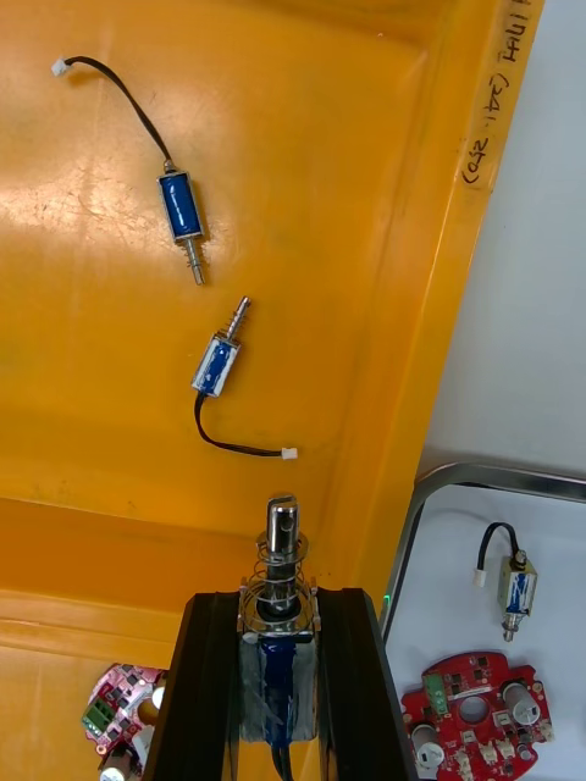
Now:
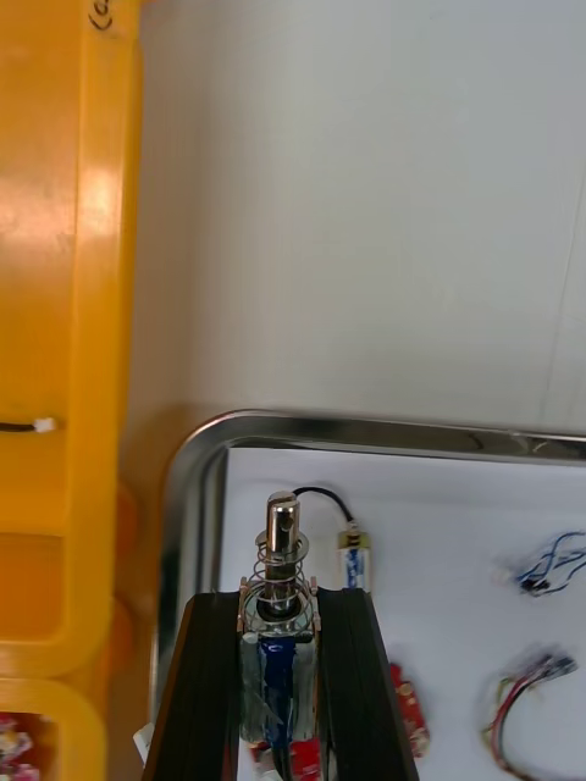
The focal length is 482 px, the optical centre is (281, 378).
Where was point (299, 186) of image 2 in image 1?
[524, 274]
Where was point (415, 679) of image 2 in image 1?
[544, 679]
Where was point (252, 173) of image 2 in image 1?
[487, 260]
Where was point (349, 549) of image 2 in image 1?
[518, 573]
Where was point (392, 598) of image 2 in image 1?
[538, 613]
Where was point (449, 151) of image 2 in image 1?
out of view
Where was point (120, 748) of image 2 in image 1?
hidden
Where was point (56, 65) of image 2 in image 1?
[343, 157]
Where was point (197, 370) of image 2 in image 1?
hidden
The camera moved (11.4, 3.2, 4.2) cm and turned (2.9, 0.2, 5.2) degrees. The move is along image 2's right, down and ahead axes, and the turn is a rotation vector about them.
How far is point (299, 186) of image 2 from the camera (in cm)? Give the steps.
Same point in image 1: (524, 274)
Lens distortion: small
Corrected for the turn = (524, 274) rotated by (-2.9, -0.2, -5.2) degrees = (510, 278)
Disparity in x = 510 - 299 = 211 px
Pixels from centre = 510 - 281 = 229 px
Depth = (focal length * move right - pixels from centre * move ahead) / disparity = (482 * 11.4 - 229 * 4.2) / 211 = (5494.8 - 961.8) / 211 = 4533 / 211 = 21.5 cm
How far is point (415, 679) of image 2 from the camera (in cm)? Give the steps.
Same point in image 1: (544, 679)
Lens distortion: small
Corrected for the turn = (544, 679) rotated by (-2.9, -0.2, -5.2) degrees = (578, 687)
Disparity in x = 578 - 415 = 163 px
Pixels from centre = 578 - 281 = 297 px
Depth = (focal length * move right - pixels from centre * move ahead) / disparity = (482 * 11.4 - 297 * 4.2) / 163 = (5494.8 - 1247.4) / 163 = 4247.4 / 163 = 26.1 cm
